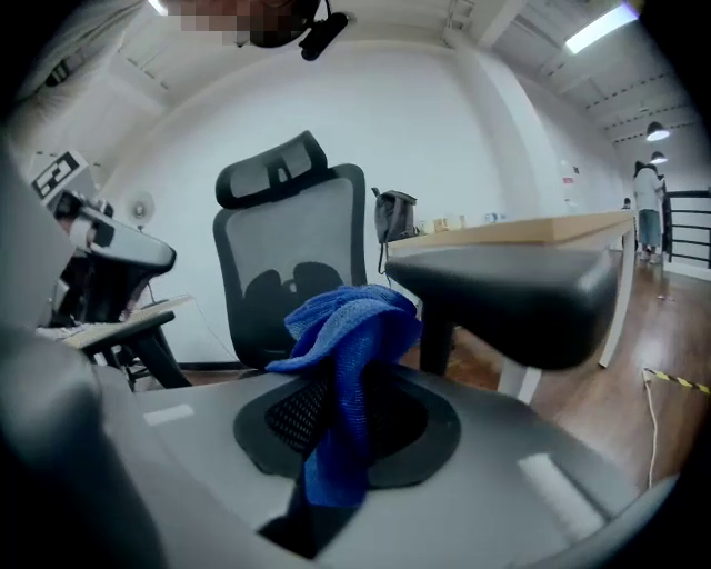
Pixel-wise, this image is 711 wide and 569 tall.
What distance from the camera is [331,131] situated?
87.9 cm

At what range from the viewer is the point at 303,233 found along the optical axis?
0.431 m

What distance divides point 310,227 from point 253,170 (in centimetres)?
25.9

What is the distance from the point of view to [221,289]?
1.042 metres

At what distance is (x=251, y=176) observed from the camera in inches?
15.87

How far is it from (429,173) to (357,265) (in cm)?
97.8

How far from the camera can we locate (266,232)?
1.447ft

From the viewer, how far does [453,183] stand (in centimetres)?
96.5

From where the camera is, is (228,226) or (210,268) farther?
(210,268)

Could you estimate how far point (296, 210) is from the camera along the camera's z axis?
0.431m

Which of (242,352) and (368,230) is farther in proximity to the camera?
(368,230)

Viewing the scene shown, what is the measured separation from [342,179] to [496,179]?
135.8 cm

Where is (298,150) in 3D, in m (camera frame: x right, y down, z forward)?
(-0.155, -0.350, 0.375)

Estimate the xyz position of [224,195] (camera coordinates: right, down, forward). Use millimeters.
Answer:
(-391, -254, 396)

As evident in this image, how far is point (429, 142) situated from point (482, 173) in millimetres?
472

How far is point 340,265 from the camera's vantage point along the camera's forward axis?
423 mm

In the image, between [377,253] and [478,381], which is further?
[377,253]

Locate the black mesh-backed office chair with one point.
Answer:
[291,250]
